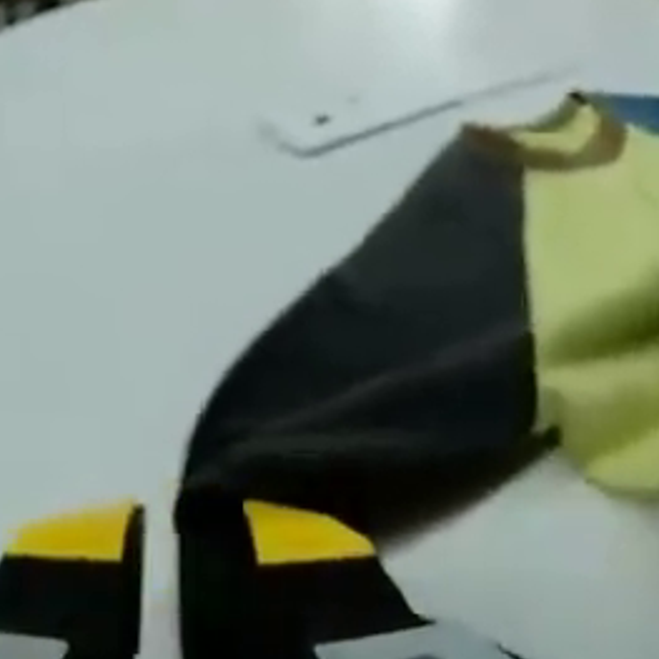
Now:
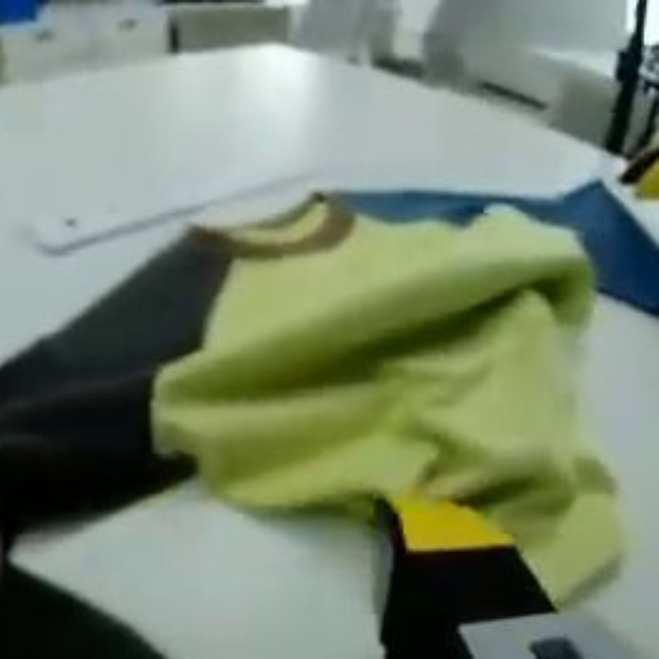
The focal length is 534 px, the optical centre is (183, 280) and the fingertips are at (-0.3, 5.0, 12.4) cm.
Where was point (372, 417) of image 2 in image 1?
out of view
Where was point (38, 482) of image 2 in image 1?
[398, 466]
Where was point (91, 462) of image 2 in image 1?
[473, 451]
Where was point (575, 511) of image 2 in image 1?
out of view
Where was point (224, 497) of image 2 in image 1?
[587, 477]
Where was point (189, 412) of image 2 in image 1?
[565, 374]
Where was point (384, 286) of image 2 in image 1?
out of view
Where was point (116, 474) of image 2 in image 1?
[488, 456]
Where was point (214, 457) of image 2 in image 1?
[579, 428]
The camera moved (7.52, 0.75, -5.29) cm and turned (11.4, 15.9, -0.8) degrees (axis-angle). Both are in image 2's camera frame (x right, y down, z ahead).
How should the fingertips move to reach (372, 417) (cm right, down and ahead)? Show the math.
In image 1: out of view, so can't triangulate
Estimated depth ~ 21.6 cm
Right of the camera ~ 8.2 cm
Down from the camera ~ 5.9 cm
Offset = (right, down, depth) - fingertips = (8.2, 5.9, 21.6) - (-0.3, 5.0, 12.4) = (8.5, 0.9, 9.2) cm
Between the fingers? no
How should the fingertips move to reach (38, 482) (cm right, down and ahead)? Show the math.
In image 1: (398, 466)
Lens distortion: too large to triangulate
Estimated depth ~ 17.4 cm
Right of the camera ~ -5.1 cm
Down from the camera ~ 7.1 cm
Offset = (right, down, depth) - fingertips = (-5.1, 7.1, 17.4) - (-0.3, 5.0, 12.4) = (-4.8, 2.1, 5.0) cm
Between the fingers? no
